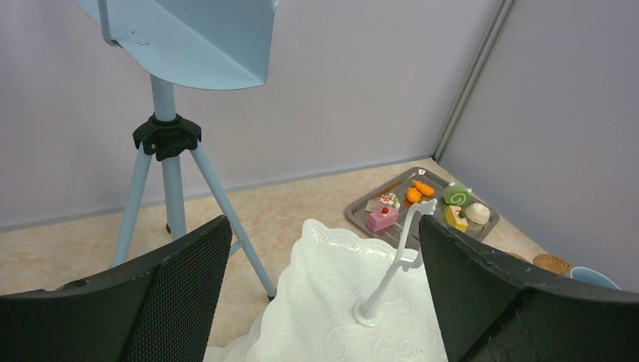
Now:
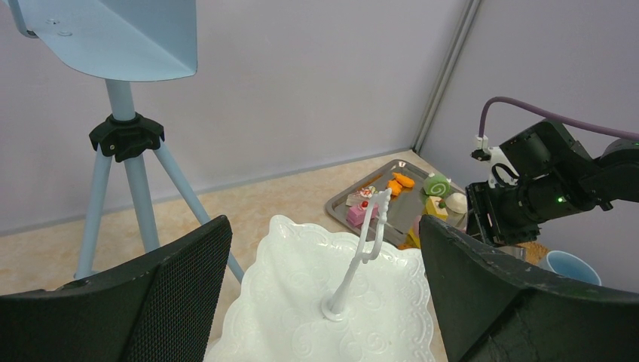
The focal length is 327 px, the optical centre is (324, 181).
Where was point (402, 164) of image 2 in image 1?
[421, 171]
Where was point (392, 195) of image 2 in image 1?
[412, 203]
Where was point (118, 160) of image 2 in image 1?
[159, 158]
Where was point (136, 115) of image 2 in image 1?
[176, 116]
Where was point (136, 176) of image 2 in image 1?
[171, 174]
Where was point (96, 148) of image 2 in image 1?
[138, 146]
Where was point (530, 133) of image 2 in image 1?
moved
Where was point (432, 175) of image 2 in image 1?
[452, 184]
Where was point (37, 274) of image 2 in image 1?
[69, 264]
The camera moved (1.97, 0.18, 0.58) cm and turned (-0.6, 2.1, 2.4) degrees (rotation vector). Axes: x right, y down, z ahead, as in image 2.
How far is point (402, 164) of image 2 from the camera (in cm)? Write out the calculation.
In image 1: (421, 171)
Lens distortion: small
Without the rotation = (421, 171) rotated by (0.6, -2.1, -2.4) degrees = (408, 164)
Shift in x = 408 - 402 = 6 px, too small to triangulate
Depth by eye ~ 91.6 cm
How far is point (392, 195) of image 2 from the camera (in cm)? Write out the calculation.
In image 1: (412, 203)
Lens distortion: small
Without the rotation = (412, 203) rotated by (0.6, -2.1, -2.4) degrees = (400, 196)
Shift in x = 400 - 392 = 8 px, too small to triangulate
Depth by eye ~ 80.8 cm
